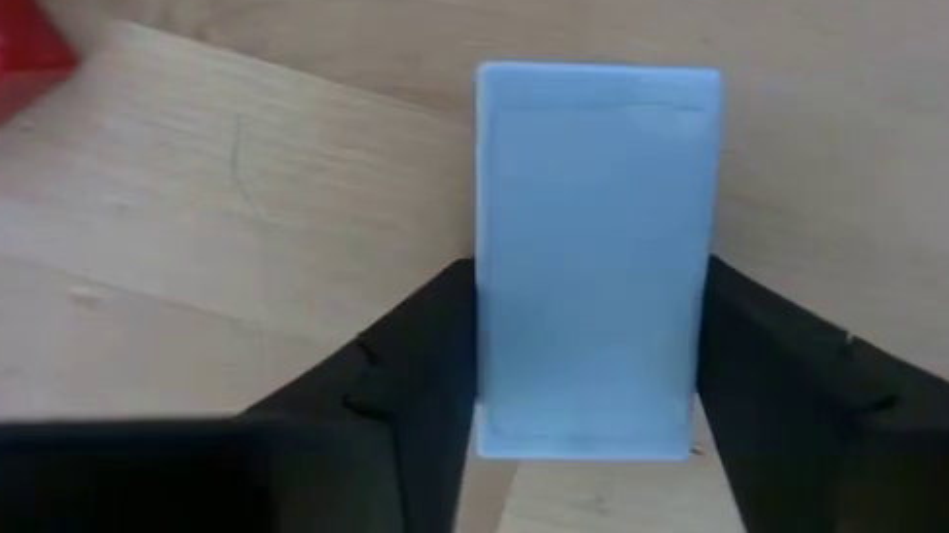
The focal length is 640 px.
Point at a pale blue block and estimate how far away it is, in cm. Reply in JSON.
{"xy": [596, 133], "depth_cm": 8.8}
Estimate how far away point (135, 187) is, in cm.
10.5
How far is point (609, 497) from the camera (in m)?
0.12
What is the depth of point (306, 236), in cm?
10.6
